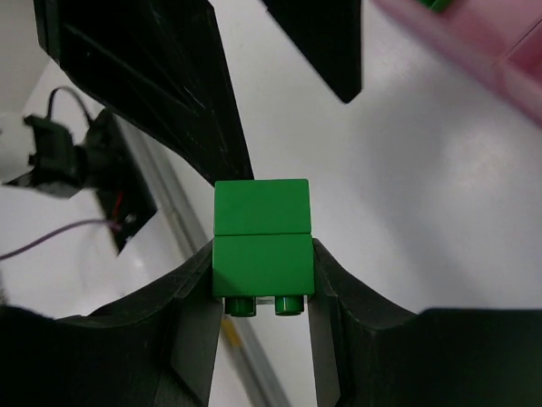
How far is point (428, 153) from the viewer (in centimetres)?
29.8

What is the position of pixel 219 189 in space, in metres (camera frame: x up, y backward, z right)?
(0.005, -0.118, -0.017)

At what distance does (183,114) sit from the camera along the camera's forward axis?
0.399 ft

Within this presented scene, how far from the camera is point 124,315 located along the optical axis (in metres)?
0.070

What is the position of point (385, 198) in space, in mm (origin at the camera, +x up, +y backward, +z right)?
(5, -318, 103)

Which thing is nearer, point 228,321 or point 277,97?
point 277,97

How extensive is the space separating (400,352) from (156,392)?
0.052 m

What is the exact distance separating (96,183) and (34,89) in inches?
13.31

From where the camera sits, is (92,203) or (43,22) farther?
(92,203)

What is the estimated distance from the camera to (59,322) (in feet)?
0.141

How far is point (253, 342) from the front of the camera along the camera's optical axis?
15.71 inches

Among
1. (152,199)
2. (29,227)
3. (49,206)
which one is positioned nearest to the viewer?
(152,199)

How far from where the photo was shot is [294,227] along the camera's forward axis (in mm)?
113

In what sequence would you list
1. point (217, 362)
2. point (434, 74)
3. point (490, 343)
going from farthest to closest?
point (217, 362) > point (434, 74) > point (490, 343)

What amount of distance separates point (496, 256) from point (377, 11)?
23.9 centimetres

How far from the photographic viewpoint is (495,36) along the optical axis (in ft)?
0.880

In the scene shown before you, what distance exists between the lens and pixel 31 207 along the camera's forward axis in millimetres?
701

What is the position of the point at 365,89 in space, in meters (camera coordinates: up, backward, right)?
(0.107, -0.329, 0.089)

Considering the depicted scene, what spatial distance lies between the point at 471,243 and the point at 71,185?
446 mm

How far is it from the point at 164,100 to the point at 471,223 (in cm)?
25.7

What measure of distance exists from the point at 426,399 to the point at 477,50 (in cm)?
24.0

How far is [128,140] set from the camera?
51.8 cm

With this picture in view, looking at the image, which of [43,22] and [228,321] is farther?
[228,321]
